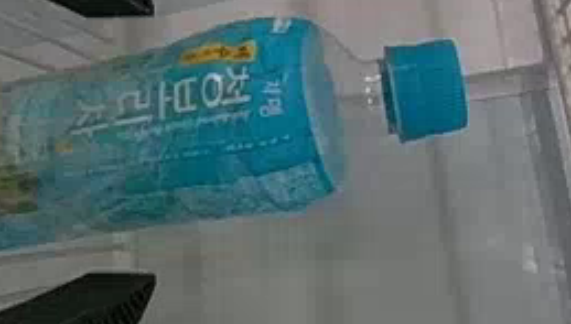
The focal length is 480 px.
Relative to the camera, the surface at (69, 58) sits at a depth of 13.8 inches.
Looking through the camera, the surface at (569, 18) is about 9.6 inches away.
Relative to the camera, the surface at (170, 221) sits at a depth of 6.6 inches.
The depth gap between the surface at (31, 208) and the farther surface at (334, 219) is 5.3 inches.
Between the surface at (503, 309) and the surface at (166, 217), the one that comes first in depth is the surface at (166, 217).
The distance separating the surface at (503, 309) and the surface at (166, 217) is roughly 8.2 inches.
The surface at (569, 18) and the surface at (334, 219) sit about 7.0 inches from each other.
